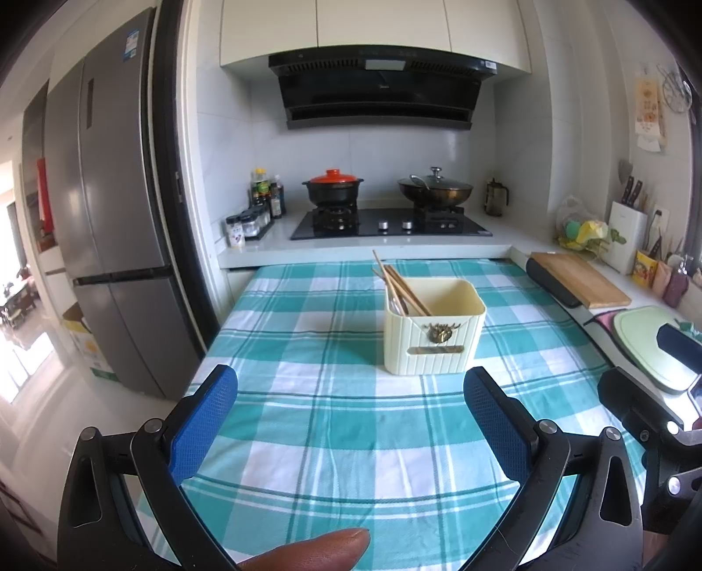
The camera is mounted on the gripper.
Question: Counting pixel columns from the left edge, does the fridge @ x=123, y=234 come before the middle column?
Answer: yes

Question: Suppose the picture is rotated 270 degrees counterclockwise. Is the fridge @ x=123, y=234 then in the top or bottom half?
Answer: top

